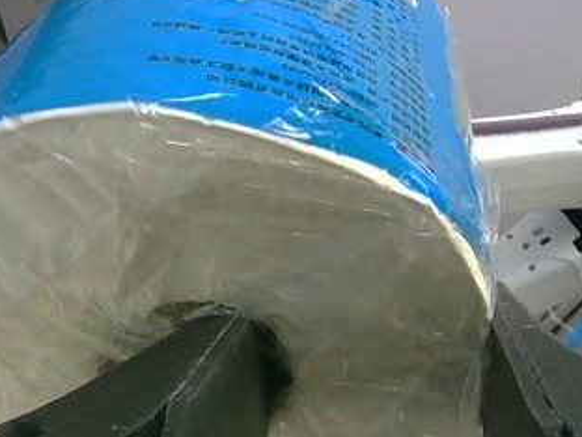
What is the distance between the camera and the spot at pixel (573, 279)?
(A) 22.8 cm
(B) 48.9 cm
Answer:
(B) 48.9 cm
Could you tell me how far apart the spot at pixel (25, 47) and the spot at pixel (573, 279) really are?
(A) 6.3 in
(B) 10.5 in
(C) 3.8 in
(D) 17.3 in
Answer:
(D) 17.3 in
